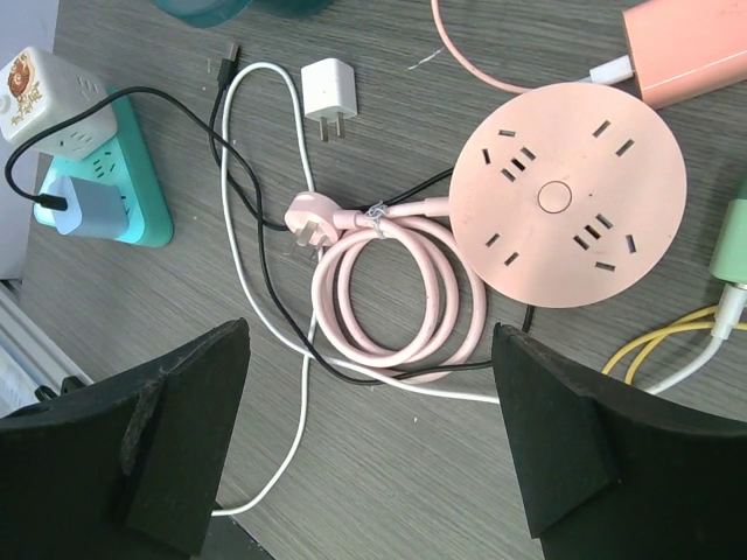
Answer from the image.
Prompt: If the socket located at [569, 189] and the green plug were accidentally swapped, on which side of the socket would the green plug then be, left or right? Format: JSON
Response: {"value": "left"}

Prompt: Which side of the green plug, left or right in the camera view, faces away from the socket? Format: JSON
Response: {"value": "right"}

